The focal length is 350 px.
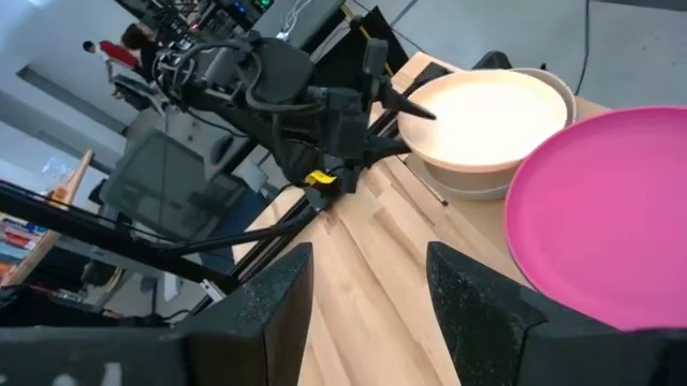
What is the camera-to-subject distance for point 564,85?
0.42 metres

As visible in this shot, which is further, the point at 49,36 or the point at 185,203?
the point at 49,36

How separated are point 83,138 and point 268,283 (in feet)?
18.21

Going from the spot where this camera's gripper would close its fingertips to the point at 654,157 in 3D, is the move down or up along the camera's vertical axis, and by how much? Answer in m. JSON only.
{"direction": "up", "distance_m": 0.053}

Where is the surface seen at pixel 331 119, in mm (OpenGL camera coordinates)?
(-11, 86, -397)

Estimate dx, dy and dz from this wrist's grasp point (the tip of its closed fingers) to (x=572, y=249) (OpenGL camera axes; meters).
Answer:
(0.202, -0.031, -0.207)

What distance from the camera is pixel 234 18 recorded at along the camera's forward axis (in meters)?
3.62

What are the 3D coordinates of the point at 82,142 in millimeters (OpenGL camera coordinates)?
(-3368, 694, -4477)

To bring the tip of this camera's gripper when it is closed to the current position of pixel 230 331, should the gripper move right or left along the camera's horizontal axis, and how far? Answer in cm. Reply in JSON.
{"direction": "left", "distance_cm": 2.8}

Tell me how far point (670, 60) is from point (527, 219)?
158.5 cm

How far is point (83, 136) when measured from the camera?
14.602 feet

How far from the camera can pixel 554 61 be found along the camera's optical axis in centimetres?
168.5

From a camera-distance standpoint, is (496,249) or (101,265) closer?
(496,249)

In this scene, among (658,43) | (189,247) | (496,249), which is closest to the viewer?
(496,249)

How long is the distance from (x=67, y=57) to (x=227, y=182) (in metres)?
4.03

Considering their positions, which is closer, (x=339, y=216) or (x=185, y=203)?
(x=339, y=216)

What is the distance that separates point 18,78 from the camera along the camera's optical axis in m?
4.10

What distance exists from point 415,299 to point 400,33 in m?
2.58

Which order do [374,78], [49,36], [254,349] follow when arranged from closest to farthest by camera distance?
[254,349] → [374,78] → [49,36]

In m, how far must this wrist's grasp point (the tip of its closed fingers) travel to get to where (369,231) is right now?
0.62

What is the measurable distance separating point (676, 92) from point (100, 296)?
3338 millimetres

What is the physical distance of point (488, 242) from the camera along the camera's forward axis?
1.831ft

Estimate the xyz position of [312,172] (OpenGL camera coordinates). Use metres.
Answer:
(-0.064, 0.053, -0.795)

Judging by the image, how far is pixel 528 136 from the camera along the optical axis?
1.370ft

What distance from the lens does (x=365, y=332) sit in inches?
24.29

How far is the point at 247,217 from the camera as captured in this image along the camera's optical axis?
71.37 inches

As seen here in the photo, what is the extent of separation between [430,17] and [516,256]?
265.7cm
